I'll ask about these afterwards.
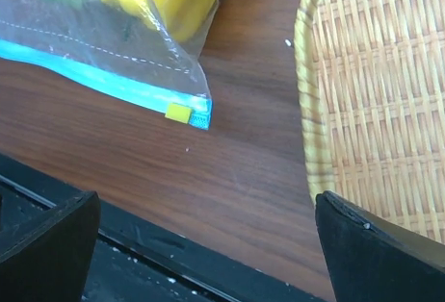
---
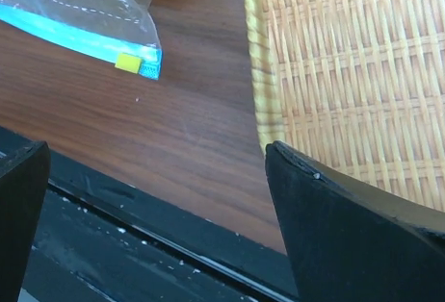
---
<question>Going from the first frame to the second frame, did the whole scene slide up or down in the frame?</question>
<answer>Up</answer>
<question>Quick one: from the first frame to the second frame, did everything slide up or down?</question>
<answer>Up</answer>
